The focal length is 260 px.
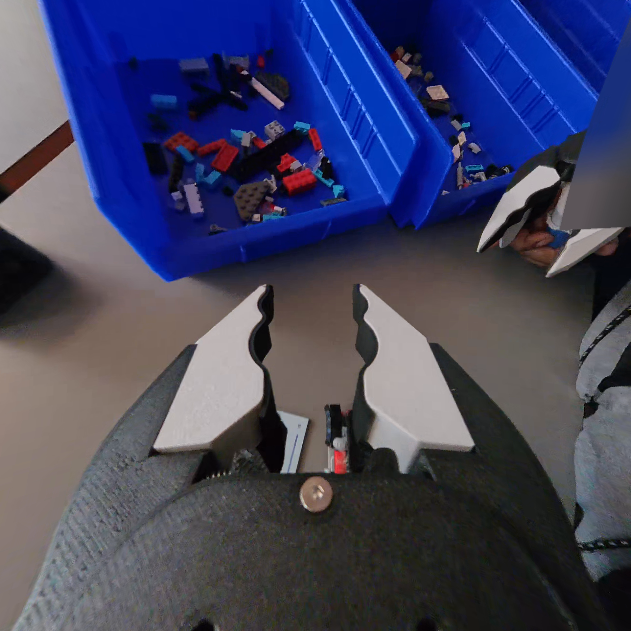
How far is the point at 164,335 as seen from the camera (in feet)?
0.726

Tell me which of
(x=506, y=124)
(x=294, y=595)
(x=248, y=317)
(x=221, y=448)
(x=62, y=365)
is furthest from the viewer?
(x=506, y=124)

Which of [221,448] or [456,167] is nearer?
[221,448]

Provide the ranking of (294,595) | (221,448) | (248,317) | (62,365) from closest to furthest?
(294,595), (221,448), (248,317), (62,365)

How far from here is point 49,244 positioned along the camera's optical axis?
0.225 metres

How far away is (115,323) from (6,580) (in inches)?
6.59

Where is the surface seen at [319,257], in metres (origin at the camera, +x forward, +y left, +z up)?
(0.270, -0.005, 0.059)

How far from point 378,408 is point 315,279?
0.662ft

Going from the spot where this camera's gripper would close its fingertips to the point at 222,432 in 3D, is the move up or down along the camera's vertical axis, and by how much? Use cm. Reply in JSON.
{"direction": "down", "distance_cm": 4.5}

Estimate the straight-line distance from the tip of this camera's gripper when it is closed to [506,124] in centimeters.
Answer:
36.5

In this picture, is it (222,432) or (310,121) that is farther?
(310,121)

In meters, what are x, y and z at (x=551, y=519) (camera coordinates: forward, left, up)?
(0.050, -0.045, -0.039)

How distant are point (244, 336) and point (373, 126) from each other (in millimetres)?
223

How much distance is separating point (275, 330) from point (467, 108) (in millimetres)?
397

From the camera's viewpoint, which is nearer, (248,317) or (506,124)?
(248,317)

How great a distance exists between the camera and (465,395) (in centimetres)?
7.4

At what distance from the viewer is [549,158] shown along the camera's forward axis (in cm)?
24.5

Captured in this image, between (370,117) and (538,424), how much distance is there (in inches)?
12.88

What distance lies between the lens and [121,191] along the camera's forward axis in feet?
0.556

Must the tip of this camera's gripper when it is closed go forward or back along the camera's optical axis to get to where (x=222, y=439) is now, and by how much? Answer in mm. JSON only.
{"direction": "back", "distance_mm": 89}

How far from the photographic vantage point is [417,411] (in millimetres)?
70

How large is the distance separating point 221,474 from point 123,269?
0.232m

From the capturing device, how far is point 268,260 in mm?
259

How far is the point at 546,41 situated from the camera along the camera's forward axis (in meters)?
0.273

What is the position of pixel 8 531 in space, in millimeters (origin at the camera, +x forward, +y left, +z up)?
(169, 196, -139)

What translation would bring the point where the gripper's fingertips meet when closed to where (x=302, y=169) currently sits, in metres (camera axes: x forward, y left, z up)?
(0.136, 0.014, 0.144)

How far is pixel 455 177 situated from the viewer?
33.5 cm
